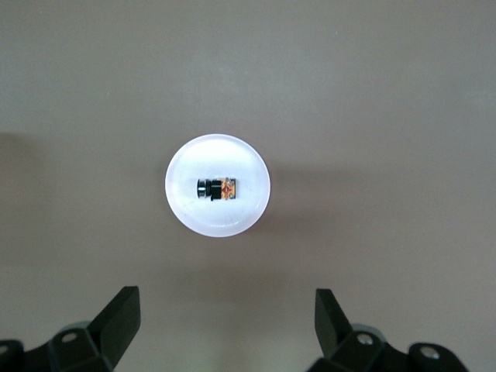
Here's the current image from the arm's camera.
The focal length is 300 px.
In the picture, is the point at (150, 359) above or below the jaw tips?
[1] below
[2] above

1

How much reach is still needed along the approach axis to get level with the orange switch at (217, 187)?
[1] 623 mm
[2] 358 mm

2

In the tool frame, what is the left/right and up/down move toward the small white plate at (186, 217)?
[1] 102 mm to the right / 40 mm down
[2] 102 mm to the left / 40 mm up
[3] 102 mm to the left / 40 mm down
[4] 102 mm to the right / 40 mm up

3

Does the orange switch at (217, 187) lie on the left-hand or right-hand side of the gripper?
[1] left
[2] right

1

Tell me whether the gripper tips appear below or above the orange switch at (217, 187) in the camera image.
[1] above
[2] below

2

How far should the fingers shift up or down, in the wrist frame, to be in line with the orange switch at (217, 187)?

17 mm up

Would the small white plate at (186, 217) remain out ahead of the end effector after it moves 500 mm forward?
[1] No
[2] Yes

1

